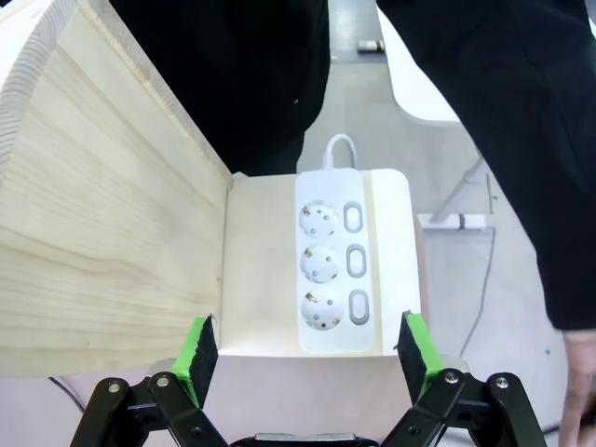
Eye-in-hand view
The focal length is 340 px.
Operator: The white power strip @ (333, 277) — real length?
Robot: 176 mm
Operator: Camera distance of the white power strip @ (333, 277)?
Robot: 300 mm
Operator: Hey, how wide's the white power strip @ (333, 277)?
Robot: 66 mm
